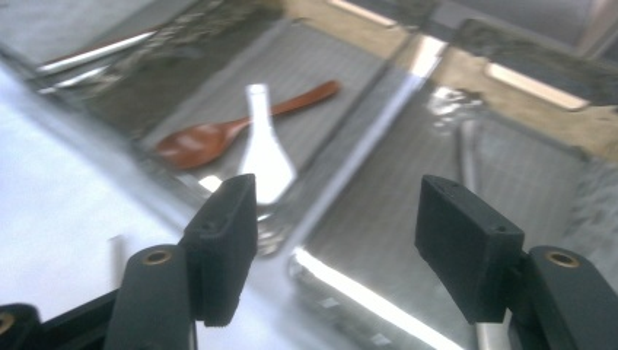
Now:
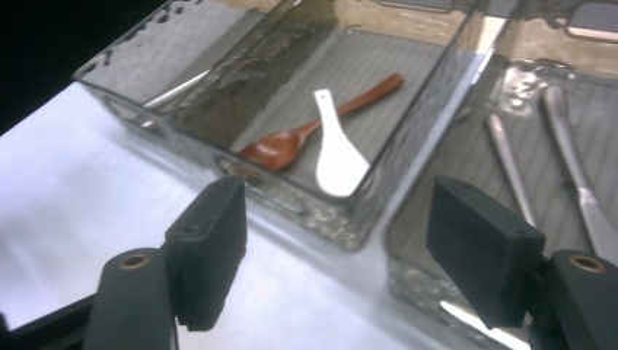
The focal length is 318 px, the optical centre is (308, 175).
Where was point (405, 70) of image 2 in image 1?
[344, 78]
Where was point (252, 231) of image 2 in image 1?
[168, 227]
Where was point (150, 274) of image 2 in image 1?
on the gripper
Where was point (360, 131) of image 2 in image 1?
[291, 136]
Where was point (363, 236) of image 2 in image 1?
[279, 245]
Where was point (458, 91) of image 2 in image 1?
[389, 107]
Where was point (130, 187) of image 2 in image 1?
[24, 161]
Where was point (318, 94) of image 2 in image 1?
[252, 89]
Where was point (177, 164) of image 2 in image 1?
[87, 140]
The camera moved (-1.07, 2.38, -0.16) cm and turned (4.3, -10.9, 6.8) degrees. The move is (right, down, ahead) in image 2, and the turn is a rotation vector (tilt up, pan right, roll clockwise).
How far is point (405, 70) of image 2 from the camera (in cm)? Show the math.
Same point in image 1: (344, 78)
Lens distortion: small
Corrected for the turn = (344, 78) rotated by (-4.3, 10.9, -6.8) degrees = (395, 93)
Shift in y = 93 - 70 = 23 px
Pixels from centre = 93 - 175 = -82 px
Depth = (focal length * move down - pixels from centre * move ahead) / shift = (318 * 2.38 - (-82) * (-0.16)) / 23 = (756.84 - 13.12) / 23 = 743.72 / 23 = 32.3 cm
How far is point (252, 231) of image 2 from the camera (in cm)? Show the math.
Same point in image 1: (168, 227)
Lens distortion: small
Corrected for the turn = (168, 227) rotated by (-4.3, 10.9, -6.8) degrees = (242, 260)
Shift in y = 260 - 231 = 29 px
Pixels from centre = 260 - 175 = 85 px
Depth = (focal length * move down - pixels from centre * move ahead) / shift = (318 * 2.38 - 85 * (-0.16)) / 29 = (756.84 - (-13.6)) / 29 = 770.44 / 29 = 26.6 cm
